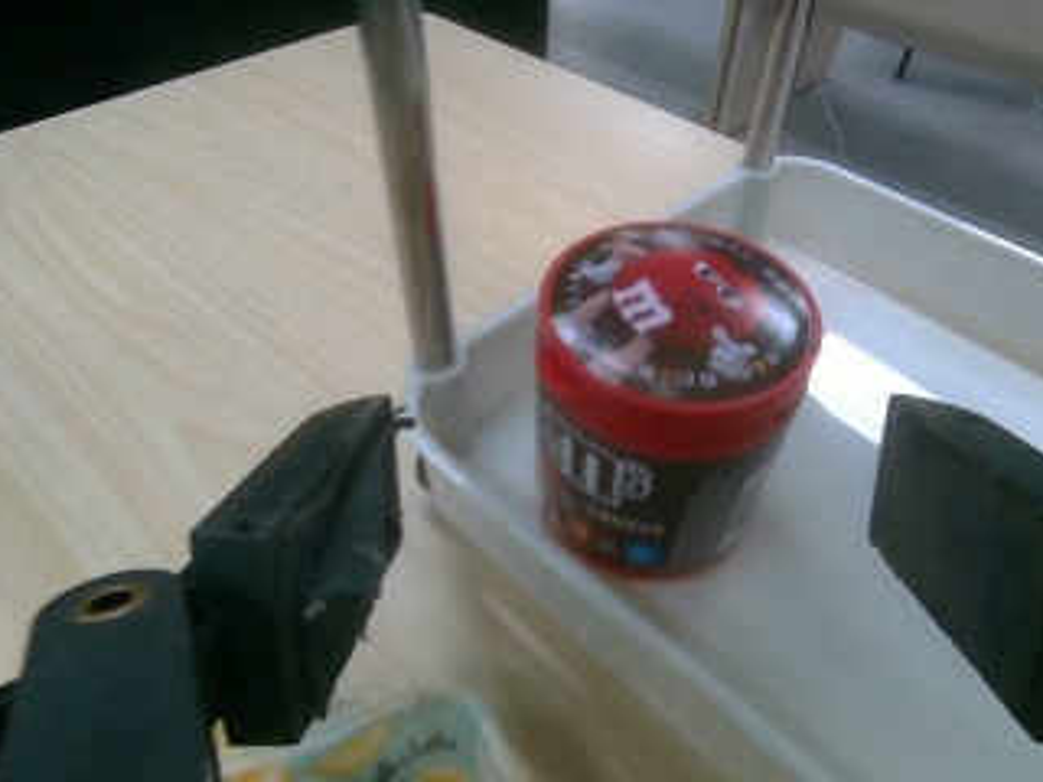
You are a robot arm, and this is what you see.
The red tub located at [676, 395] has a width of 2.3 in.
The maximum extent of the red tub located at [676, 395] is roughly 3.5 in.
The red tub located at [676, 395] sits 5.7 in from the camera.
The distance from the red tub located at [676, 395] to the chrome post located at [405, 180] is 2.9 in.
